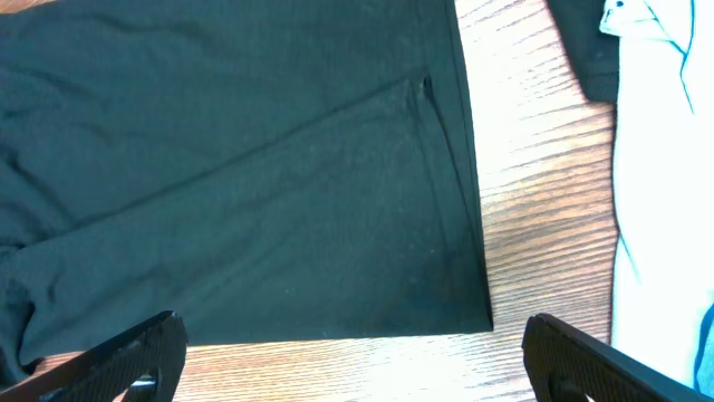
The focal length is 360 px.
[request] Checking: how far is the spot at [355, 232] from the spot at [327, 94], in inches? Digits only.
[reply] 4.0
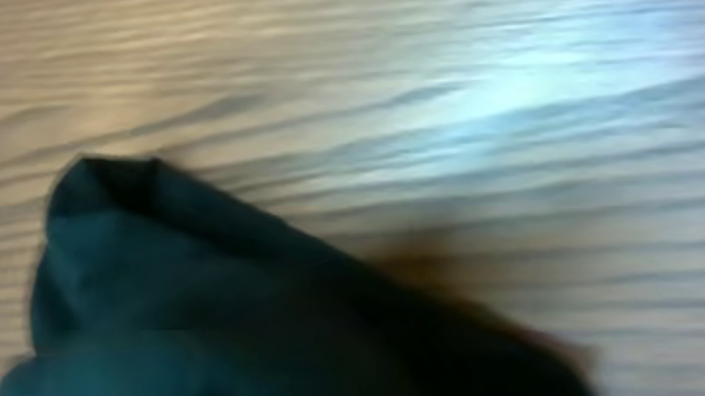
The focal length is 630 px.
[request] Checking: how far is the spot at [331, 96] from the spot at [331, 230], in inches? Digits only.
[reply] 1.9
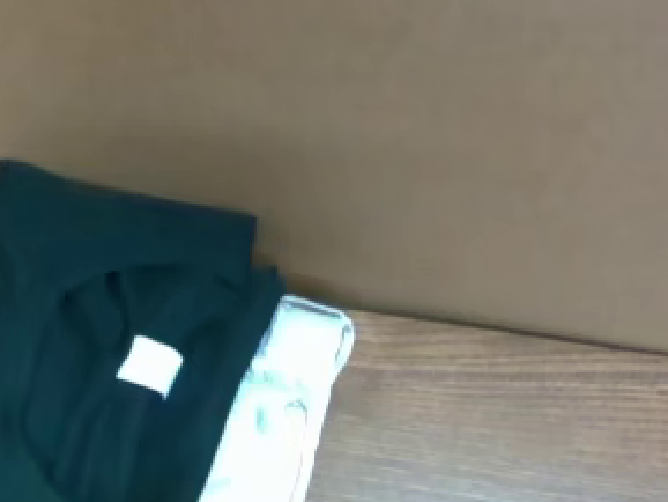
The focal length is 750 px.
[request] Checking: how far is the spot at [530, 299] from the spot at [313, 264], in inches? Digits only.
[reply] 5.7
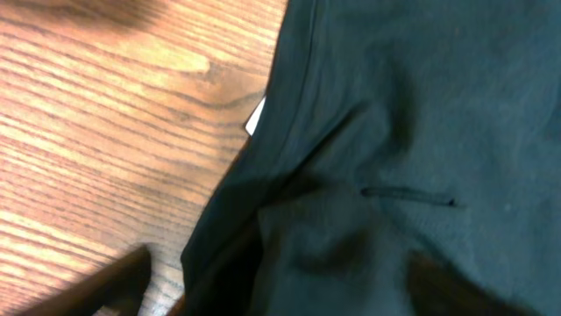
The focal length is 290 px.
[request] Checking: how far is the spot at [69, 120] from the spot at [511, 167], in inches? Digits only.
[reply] 10.3
